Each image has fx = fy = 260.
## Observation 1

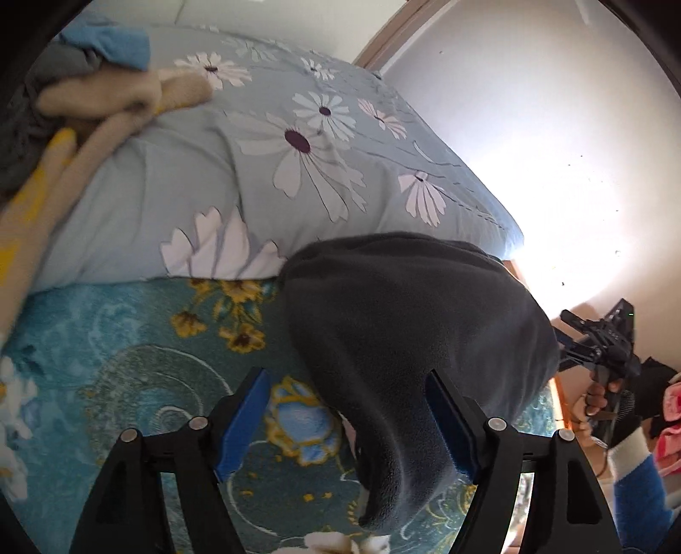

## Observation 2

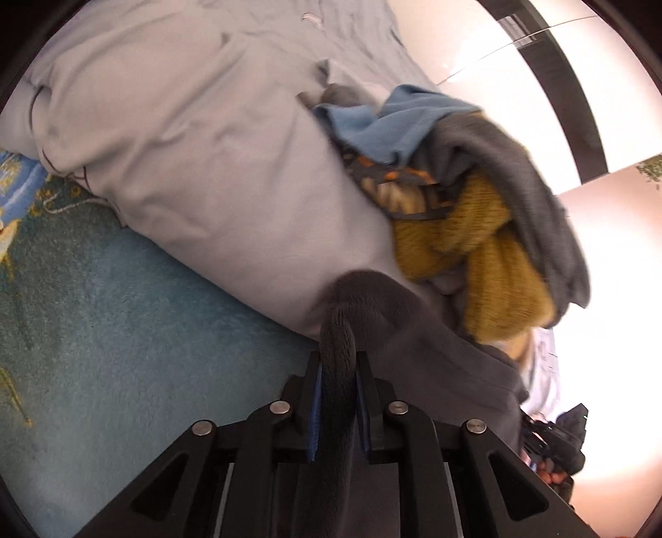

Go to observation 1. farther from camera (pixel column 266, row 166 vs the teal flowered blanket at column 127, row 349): pixel column 266, row 166
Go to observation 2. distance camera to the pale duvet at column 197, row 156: 10.2 centimeters
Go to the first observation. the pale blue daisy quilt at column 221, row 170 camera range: 21.6 centimeters
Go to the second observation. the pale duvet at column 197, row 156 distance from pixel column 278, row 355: 14.8 centimeters
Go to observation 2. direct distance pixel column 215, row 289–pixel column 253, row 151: 9.9 centimeters
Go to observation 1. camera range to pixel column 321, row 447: 20.9 centimeters
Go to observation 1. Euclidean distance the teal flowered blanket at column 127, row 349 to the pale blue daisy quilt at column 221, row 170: 18.7 centimeters
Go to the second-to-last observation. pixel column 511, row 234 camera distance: 56.3 centimeters
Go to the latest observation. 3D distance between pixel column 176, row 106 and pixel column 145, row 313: 13.0 centimeters
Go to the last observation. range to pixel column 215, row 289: 16.9 centimeters
